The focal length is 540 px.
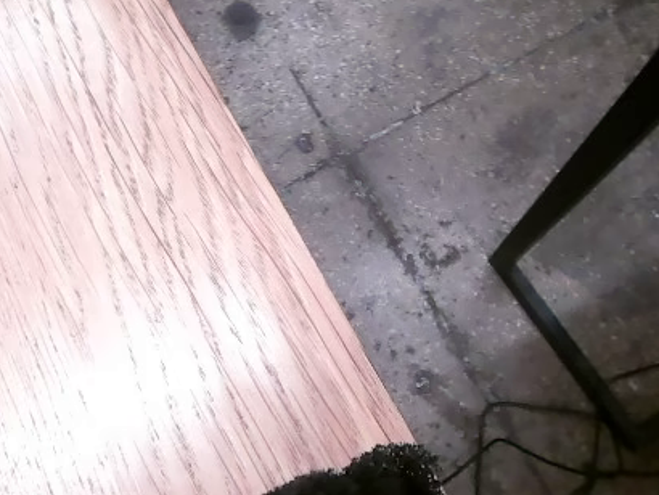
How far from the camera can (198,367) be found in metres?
0.12

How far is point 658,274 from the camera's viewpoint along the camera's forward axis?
539 mm

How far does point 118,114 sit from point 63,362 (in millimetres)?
63

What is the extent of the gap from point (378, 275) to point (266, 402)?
0.44 m

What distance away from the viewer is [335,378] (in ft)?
0.38

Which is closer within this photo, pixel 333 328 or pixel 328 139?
pixel 333 328

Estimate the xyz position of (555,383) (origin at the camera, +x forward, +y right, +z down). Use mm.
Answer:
(521, 215, 130)

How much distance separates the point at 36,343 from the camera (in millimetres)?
119

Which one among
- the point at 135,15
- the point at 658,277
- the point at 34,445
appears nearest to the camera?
the point at 34,445

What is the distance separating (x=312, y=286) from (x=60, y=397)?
6.0 cm

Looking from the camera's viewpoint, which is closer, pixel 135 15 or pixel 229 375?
pixel 229 375

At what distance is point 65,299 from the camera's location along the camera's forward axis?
122mm

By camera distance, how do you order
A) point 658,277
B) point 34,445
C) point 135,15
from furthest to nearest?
point 658,277, point 135,15, point 34,445

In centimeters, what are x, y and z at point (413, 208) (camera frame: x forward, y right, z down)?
(55.7, 8.5, -3.9)

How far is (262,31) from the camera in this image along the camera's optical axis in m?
0.60

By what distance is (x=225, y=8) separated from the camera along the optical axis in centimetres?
60.8

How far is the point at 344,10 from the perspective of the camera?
0.60 meters

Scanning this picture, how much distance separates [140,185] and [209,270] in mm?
28

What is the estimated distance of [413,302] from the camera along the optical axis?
0.54 metres

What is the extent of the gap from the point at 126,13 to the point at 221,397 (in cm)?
10.5

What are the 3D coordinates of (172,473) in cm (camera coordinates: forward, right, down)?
(10.9, -3.2, 4.7)

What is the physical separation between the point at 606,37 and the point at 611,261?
0.23 m
